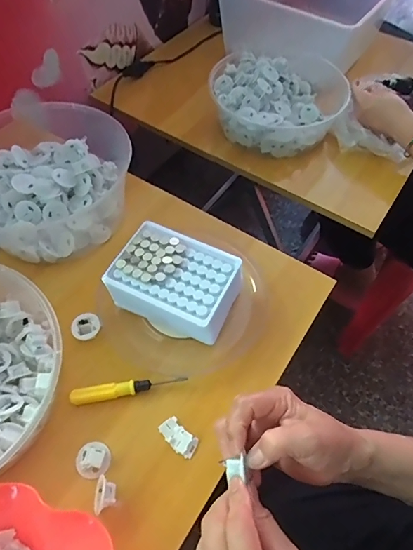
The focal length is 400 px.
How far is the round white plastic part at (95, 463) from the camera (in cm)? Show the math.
Endpoints: (93, 441), (93, 479)
True size ≈ 3.7 cm
Apparent size = 479 - 441 = 38 px
Distance from the camera = focal length * true size / apparent size = 400 * 3.7 / 38 = 38.9 cm
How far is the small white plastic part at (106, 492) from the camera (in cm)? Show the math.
Endpoints: (102, 474), (98, 515)
True size ≈ 3.8 cm
Apparent size = sqrt((102 - 98)^2 + (515 - 474)^2) = 41 px
Distance from the camera = focal length * true size / apparent size = 400 * 3.8 / 41 = 37.1 cm
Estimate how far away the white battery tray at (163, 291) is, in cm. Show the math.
Endpoints: (116, 256), (229, 311)
True size ≈ 14.5 cm
Apparent size = sqrt((229 - 116)^2 + (311 - 256)^2) = 126 px
Distance from the camera = focal length * true size / apparent size = 400 * 14.5 / 126 = 46.0 cm
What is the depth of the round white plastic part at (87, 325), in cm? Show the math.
Endpoints: (70, 327), (101, 327)
True size ≈ 3.5 cm
Apparent size = 101 - 70 = 31 px
Distance from the camera = focal length * true size / apparent size = 400 * 3.5 / 31 = 45.2 cm
